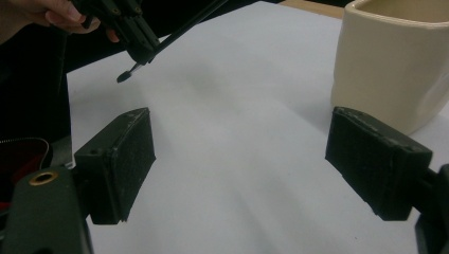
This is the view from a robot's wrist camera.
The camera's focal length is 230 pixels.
Q: Please tell me the depth of the spot at pixel [264, 183] as seen from the camera. A rough figure will do.
A: approx. 205 millimeters
Q: Is the spot at pixel [231, 210] located more distant from the camera compared to the spot at pixel [91, 190]? Reply YES or NO.
A: YES
Q: Camera distance of the spot at pixel [388, 154]? A rough figure will do.
A: approx. 70 millimeters
Q: Which is nearest the camera out of the spot at pixel [28, 191] and the cup at pixel [393, 58]?
A: the spot at pixel [28, 191]
Q: So how far away from us is the spot at pixel [351, 55] in this picture? A rough figure will do.
A: approx. 196 millimeters
